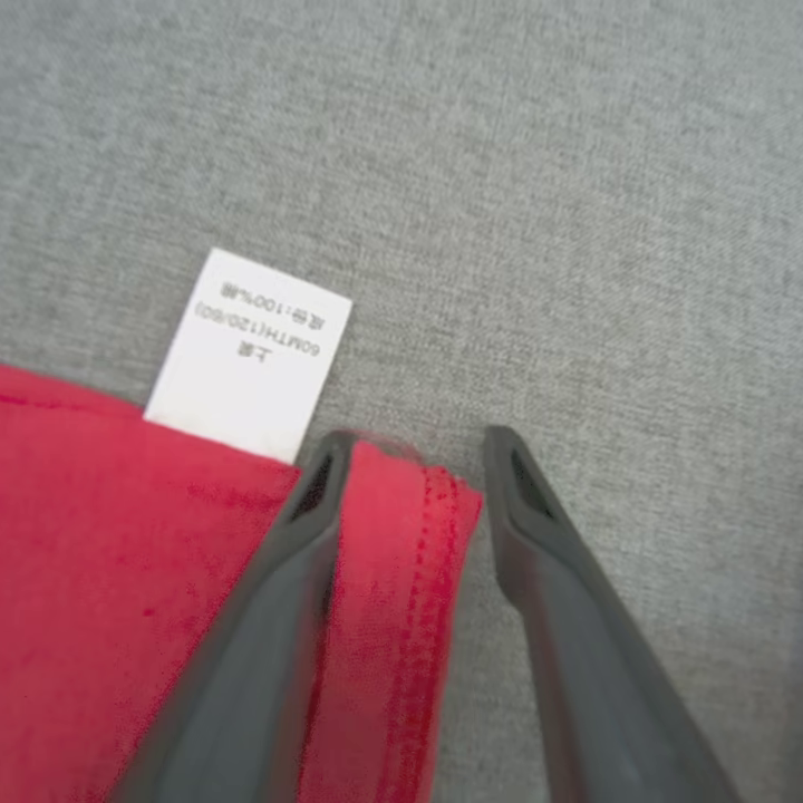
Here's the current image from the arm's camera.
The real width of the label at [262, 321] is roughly 2.6 cm.
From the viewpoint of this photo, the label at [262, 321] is 9.7 cm away.
